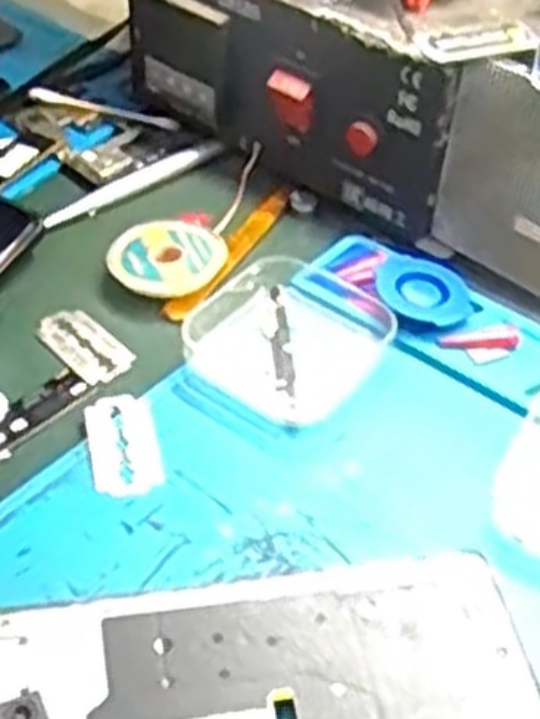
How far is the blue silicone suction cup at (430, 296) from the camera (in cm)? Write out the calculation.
Endpoints: (374, 277), (475, 310)
True size ≈ 3.9 cm
Size in the image = √((475 − 374)² + (310 − 277)²) = 106 px
Focal length ≈ 1110 px
Depth = focal length × true size ÷ size in the image = 1110 × 3.9 ÷ 106 = 40.8 cm
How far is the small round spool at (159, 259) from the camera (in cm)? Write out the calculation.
Endpoints: (105, 258), (227, 258)
True size ≈ 4.8 cm
Size in the image = 227 − 105 = 122 px
Depth = focal length × true size ÷ size in the image = 1110 × 4.8 ÷ 122 = 43.7 cm
